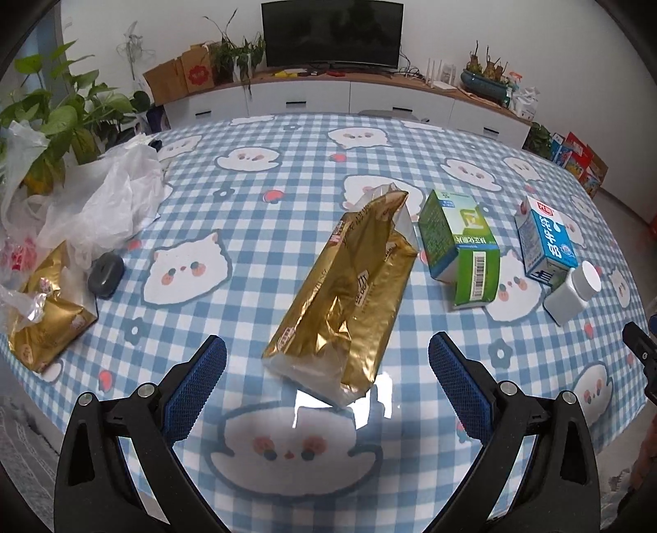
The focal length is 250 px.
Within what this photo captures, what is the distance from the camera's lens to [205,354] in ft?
0.297

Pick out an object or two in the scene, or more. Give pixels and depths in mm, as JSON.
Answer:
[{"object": "counter", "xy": [288, 172], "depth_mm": 317}, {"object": "crumpled gold wrapper", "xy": [342, 293], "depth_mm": 160}]

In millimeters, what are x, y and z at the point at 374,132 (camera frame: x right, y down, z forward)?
(84, -238, 389)

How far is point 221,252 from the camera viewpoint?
24.3 cm

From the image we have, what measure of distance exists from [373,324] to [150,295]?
0.217 metres

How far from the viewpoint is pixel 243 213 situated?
273mm

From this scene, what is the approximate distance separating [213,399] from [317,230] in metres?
0.188

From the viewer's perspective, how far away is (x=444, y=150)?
1.200 feet

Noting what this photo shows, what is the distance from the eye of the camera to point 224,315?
8.07 inches

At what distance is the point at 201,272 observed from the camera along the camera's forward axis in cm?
22.9

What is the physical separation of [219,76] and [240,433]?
5.137 ft

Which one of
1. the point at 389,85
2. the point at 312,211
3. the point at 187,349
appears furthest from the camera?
the point at 389,85

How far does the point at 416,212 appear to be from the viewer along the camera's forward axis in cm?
27.5

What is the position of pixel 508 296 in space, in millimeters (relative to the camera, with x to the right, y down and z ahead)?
(190, 28, 213)

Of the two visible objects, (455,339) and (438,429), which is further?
(455,339)

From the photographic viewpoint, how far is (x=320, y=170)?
319 millimetres

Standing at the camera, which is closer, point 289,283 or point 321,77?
point 289,283

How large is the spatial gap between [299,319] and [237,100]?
1477 millimetres
